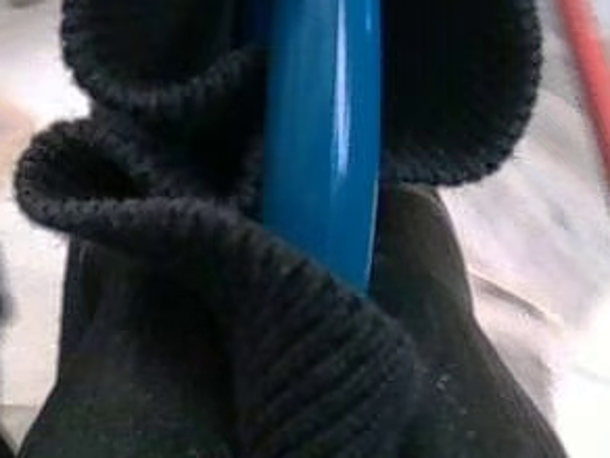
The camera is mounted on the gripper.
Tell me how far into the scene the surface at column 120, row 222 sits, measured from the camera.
Looks like 60 millimetres.
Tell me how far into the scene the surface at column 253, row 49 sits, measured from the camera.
Looks like 70 millimetres.
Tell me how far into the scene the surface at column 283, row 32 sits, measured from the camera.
Looks like 67 millimetres.
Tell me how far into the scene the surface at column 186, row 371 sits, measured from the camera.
Looks like 60 millimetres.
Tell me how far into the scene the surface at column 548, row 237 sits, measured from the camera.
Looks like 903 millimetres.
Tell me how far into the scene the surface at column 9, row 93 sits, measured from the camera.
Looks like 973 millimetres.
